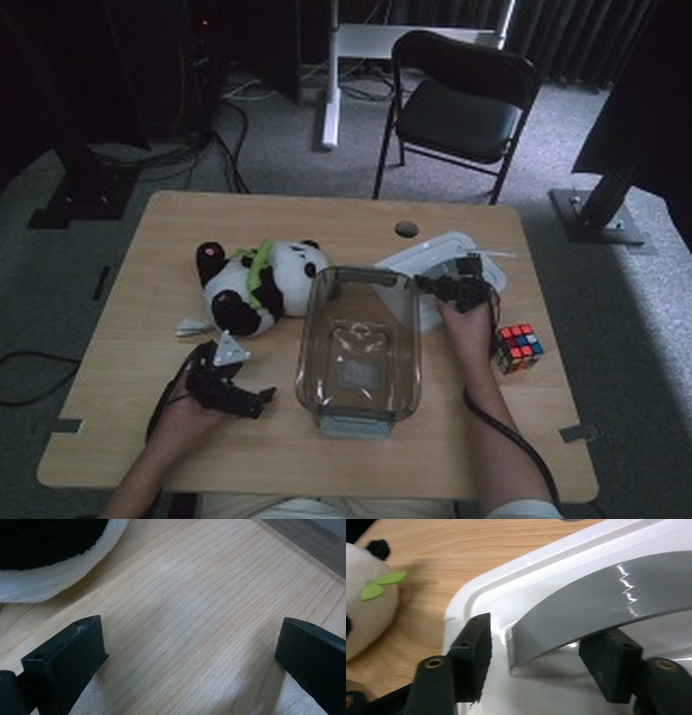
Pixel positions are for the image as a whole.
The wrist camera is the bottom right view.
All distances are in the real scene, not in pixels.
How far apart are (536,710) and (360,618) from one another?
17.7 centimetres

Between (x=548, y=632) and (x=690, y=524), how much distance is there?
12.9cm

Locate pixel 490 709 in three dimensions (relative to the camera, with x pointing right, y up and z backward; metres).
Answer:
(-0.018, -0.059, -0.122)

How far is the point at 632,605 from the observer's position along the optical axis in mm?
72

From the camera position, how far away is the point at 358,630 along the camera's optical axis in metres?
0.178

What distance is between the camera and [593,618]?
77mm

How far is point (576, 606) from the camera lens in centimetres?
8.2

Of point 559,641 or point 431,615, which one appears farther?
point 431,615

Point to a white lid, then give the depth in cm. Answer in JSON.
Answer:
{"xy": [588, 559], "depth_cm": 15.1}

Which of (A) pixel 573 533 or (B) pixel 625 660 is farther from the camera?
(A) pixel 573 533

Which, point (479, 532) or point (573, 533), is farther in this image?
point (479, 532)

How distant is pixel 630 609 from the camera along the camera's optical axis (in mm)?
72

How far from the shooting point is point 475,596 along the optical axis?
171 millimetres

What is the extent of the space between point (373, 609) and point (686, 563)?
0.770ft

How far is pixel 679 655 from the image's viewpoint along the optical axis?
0.096 meters

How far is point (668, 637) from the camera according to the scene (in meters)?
0.102

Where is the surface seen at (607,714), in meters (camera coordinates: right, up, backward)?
(0.042, -0.047, -0.092)

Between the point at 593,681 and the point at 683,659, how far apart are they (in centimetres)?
4.3
